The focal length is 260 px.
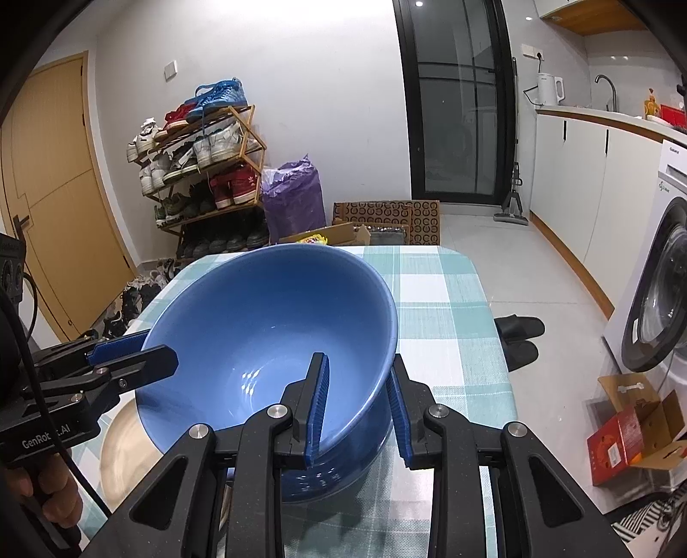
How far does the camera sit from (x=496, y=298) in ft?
3.377

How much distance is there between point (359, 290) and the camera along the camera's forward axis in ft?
0.565

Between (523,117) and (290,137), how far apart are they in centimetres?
151.8

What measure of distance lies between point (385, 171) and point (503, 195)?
1.064 m

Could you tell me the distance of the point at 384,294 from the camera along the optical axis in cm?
14.6

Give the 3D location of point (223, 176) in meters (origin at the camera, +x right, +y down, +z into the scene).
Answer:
(-0.551, -0.502, 0.915)

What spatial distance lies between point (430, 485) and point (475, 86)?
6.465ft

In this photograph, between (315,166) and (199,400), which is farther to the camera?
(315,166)

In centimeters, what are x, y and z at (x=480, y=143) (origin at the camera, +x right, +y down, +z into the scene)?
(84.9, -105.0, 143.2)

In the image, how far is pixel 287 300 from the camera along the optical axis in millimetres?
210

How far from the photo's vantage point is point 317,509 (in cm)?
18.0

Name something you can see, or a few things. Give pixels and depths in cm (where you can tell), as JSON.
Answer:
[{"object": "purple bag", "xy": [296, 198], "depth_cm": 93.4}, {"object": "shoe rack", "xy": [202, 172]}, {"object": "bowl", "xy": [266, 326], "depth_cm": 21.2}]

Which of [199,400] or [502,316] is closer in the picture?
[199,400]

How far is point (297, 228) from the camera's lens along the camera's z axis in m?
1.007

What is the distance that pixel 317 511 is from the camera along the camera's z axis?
178 millimetres

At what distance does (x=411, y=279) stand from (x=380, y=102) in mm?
899

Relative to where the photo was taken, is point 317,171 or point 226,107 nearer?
point 226,107

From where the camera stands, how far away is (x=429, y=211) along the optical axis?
1.124 metres
